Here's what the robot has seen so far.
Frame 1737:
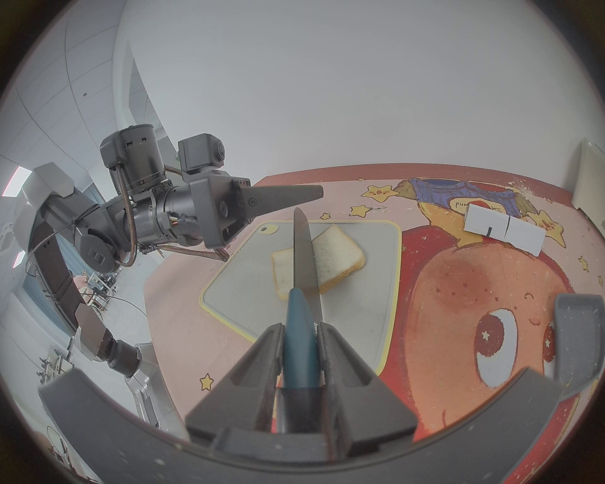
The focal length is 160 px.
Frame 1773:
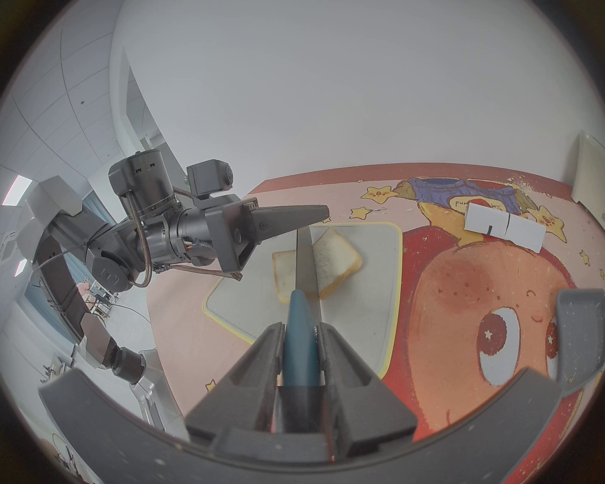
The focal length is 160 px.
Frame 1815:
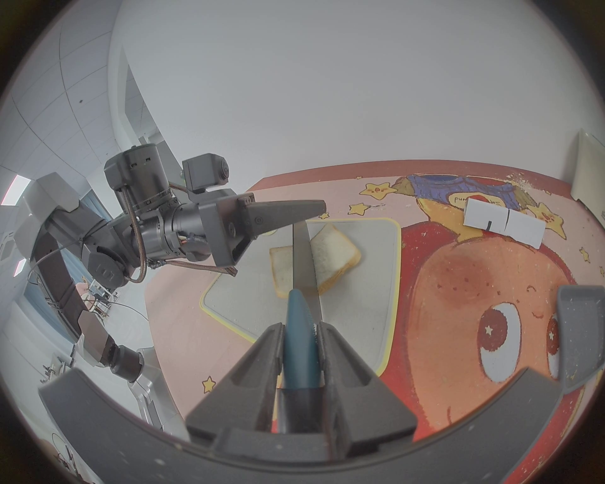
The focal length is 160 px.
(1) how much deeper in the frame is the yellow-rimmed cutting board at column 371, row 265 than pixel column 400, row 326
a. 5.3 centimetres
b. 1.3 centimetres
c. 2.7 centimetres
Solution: a.
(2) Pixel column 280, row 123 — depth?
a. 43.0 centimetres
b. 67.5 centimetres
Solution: a.
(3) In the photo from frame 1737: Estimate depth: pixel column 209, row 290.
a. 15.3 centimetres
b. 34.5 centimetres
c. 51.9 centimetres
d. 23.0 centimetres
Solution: d.
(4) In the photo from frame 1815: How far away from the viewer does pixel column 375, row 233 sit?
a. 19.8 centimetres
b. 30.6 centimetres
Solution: a.
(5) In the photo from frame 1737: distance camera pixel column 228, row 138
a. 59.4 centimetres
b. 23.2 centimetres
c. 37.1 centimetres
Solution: a.
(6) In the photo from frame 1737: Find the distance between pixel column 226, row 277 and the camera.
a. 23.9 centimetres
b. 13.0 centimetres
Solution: a.
